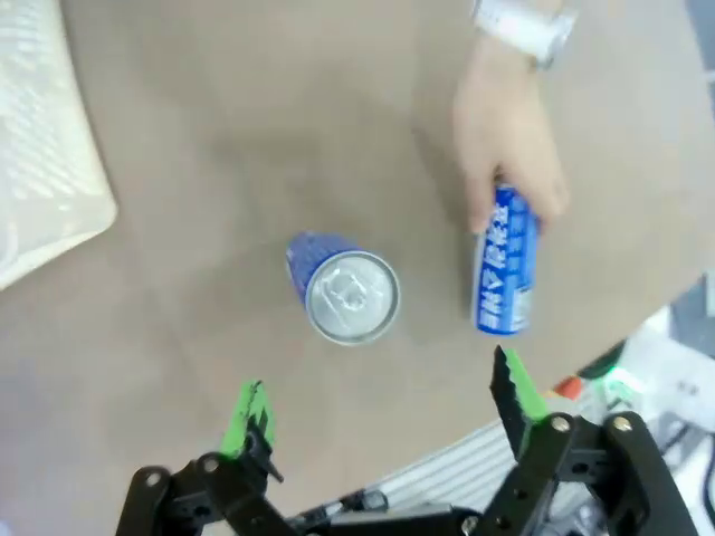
lens-to-spot at (391, 91) distance ... 0.333 metres.
camera range to the spot at (133, 231) ... 0.301 metres.
distance between the spot at (562, 305) and the spot at (561, 452) ... 0.392 metres.
the spot at (562, 305) camera depth ... 0.428 metres.
the spot at (561, 452) z distance from camera ... 0.083 metres.
depth reading for the spot at (207, 361) ... 0.338 metres.
depth to the spot at (251, 92) ... 0.304 metres.
the spot at (17, 362)–the spot at (133, 231) distance ... 0.189 metres.
